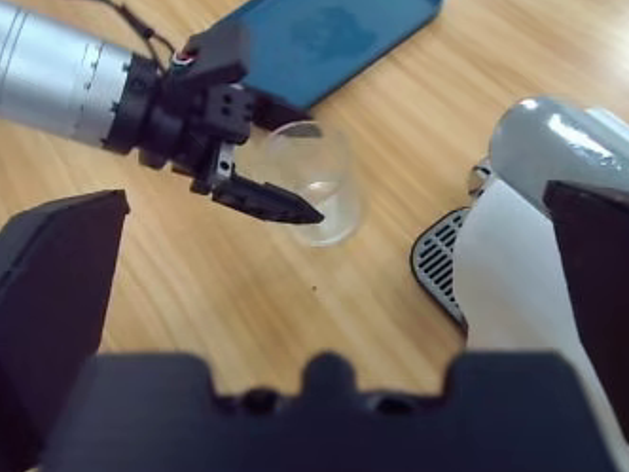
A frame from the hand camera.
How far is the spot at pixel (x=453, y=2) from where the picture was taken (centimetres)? 57.1 centimetres
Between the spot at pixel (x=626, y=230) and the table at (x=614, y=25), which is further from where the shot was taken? the table at (x=614, y=25)
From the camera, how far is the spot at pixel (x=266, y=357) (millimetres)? 452 millimetres
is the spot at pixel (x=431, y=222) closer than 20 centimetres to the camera no
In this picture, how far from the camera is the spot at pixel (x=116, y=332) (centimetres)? 48.8 centimetres
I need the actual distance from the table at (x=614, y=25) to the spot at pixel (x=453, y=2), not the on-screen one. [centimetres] 15.5 centimetres
